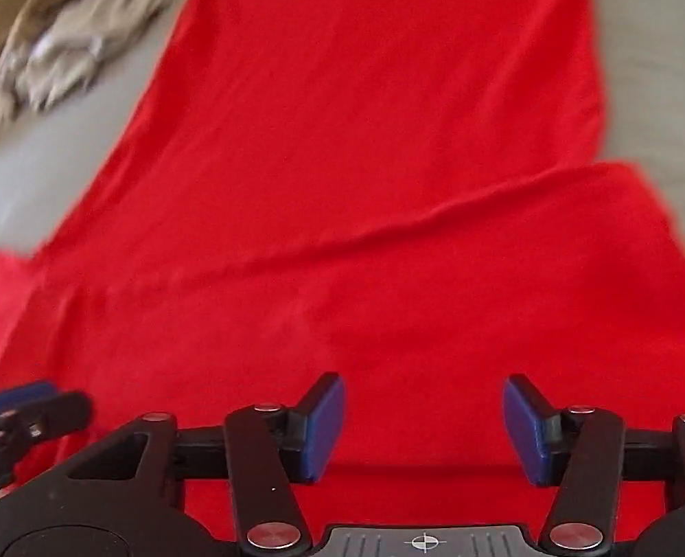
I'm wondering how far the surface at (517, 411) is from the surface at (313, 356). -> 12.3 centimetres.
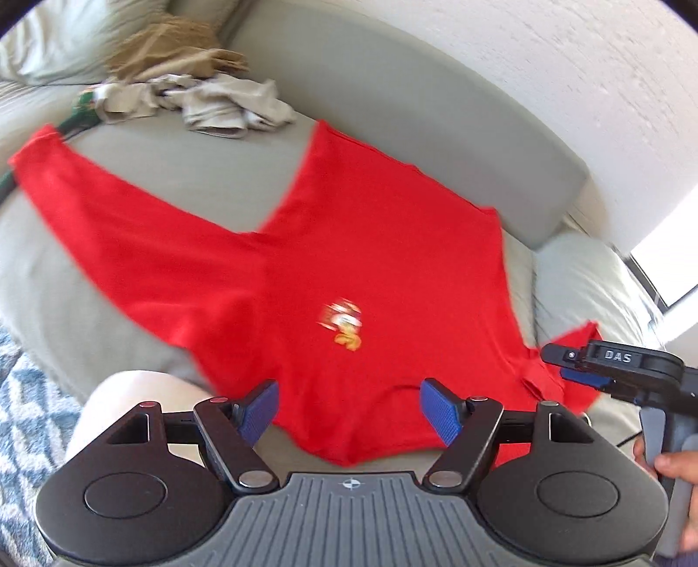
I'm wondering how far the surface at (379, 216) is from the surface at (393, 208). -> 4.2 centimetres.
